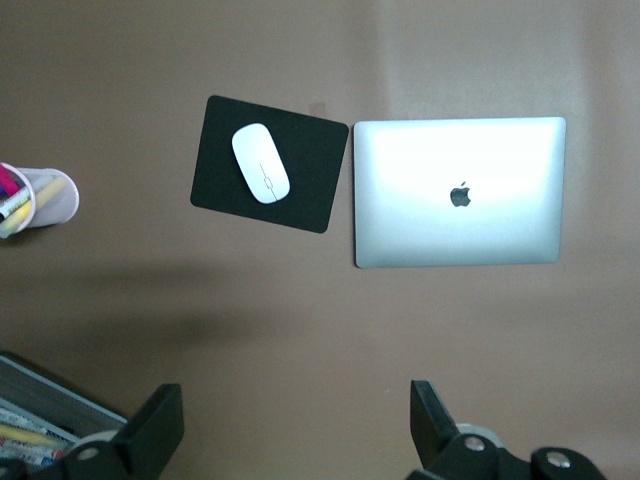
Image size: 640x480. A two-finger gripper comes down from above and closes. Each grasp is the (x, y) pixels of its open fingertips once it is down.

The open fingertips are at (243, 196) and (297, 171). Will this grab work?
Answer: Yes

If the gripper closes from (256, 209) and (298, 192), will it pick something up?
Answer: No

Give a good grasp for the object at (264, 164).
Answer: [[237, 173], [286, 154]]

